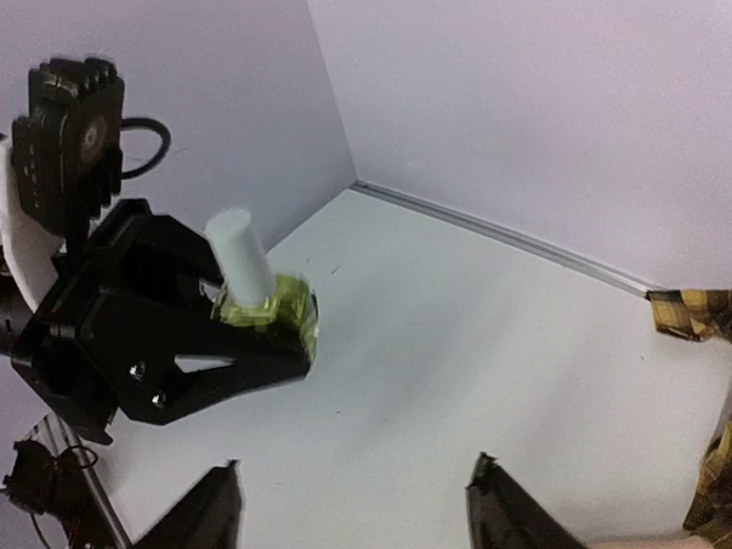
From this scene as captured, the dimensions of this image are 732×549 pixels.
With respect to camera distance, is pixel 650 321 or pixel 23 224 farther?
pixel 650 321

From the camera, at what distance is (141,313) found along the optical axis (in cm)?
13.7

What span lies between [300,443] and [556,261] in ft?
1.53

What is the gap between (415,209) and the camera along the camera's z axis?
0.79 metres

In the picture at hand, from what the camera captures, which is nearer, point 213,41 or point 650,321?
point 650,321

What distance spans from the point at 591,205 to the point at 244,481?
2.026ft

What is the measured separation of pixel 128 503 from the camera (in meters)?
0.46

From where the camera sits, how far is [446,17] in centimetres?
52.6

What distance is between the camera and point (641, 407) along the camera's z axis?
414 millimetres

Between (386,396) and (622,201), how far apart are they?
428 millimetres

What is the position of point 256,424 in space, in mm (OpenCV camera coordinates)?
(-147, 203, 528)

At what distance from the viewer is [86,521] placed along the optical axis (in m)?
0.43

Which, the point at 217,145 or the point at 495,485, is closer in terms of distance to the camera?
the point at 495,485

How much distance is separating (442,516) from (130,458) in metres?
0.45

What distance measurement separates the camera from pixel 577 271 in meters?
0.59

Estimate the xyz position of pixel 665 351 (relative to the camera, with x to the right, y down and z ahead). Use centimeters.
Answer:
(40.0, 10.3, 45.3)

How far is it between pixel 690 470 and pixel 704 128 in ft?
1.29

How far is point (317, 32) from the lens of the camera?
0.69 metres

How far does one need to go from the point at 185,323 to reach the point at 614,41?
1.711 ft

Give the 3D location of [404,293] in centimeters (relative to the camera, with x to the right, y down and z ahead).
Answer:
(6.0, 2.9, 64.2)

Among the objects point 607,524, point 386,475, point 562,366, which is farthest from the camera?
point 562,366

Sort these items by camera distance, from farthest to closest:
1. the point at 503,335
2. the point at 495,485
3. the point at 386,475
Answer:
the point at 503,335
the point at 386,475
the point at 495,485

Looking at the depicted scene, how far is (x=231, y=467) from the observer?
488 millimetres
